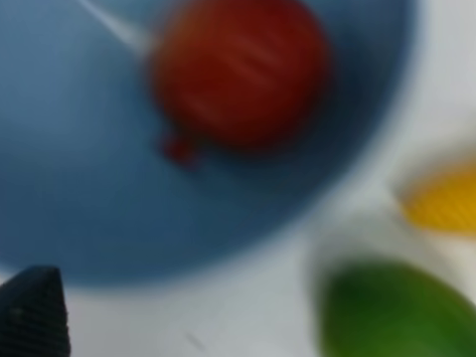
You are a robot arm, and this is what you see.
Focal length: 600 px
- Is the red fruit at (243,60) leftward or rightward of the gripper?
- left
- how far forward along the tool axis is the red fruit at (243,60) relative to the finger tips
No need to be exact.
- 12 centimetres
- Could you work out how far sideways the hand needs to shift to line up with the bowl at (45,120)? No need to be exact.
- 11 centimetres to the left
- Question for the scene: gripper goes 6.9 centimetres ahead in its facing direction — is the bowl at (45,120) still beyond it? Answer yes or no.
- yes
